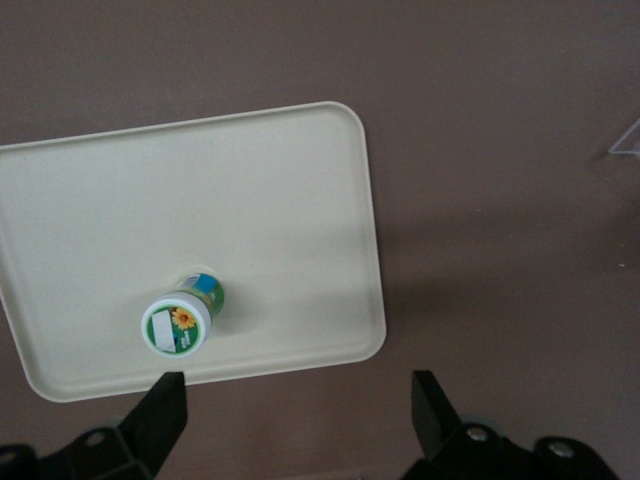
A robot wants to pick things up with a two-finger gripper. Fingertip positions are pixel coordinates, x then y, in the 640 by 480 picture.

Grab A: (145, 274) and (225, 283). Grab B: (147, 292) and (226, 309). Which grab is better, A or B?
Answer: B

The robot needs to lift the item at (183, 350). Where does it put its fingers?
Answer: [[148, 290], [218, 340]]

